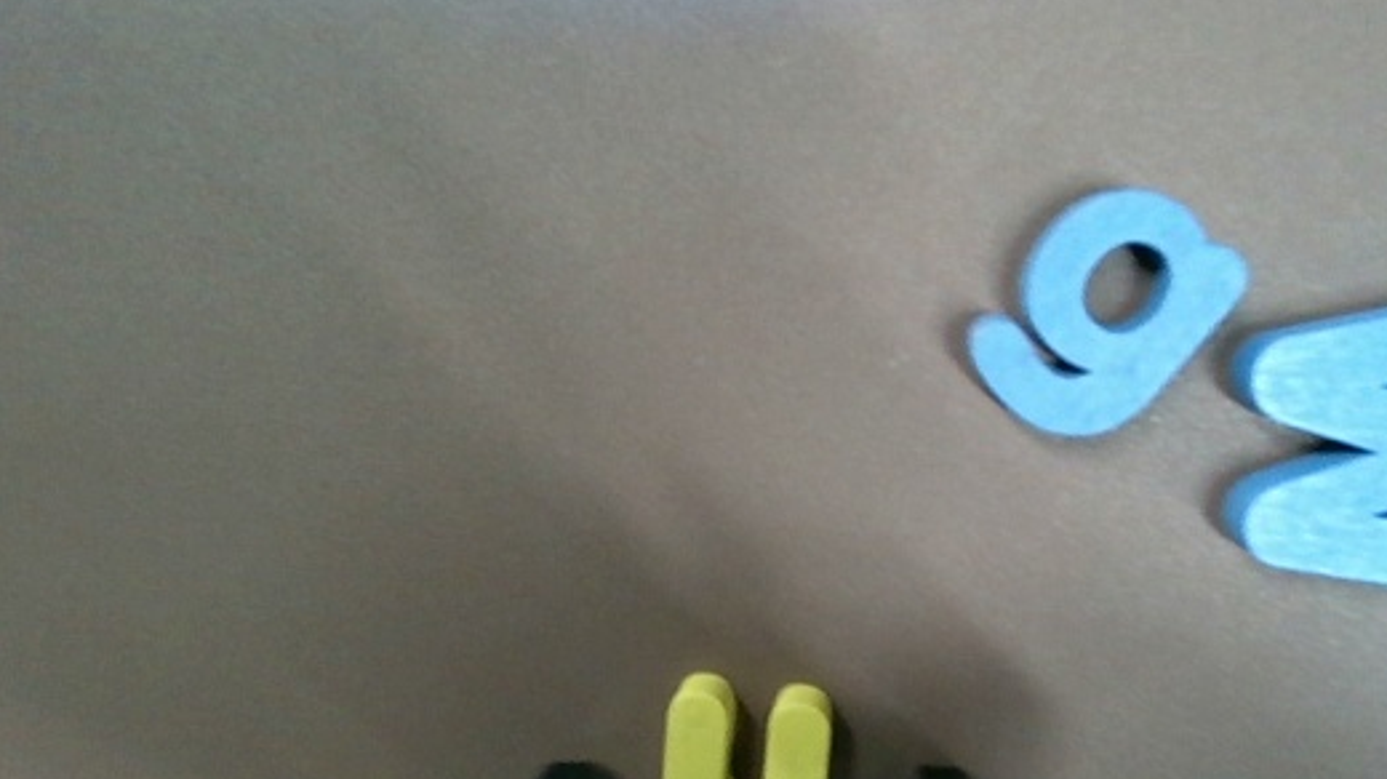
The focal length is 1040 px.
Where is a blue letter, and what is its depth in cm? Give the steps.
Location: (1332, 510)
Edges: (1350, 577), (1374, 314)
Size in pixels = √((1374 - 1350)² + (577 - 314)²) = 264 px
Physical size ≈ 3.4 cm
Distance from the camera = focal length · physical size / size in pixels = 1040 · 3.4 / 264 = 13.4 cm
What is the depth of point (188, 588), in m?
0.15
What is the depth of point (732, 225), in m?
0.14
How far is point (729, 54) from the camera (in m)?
0.13
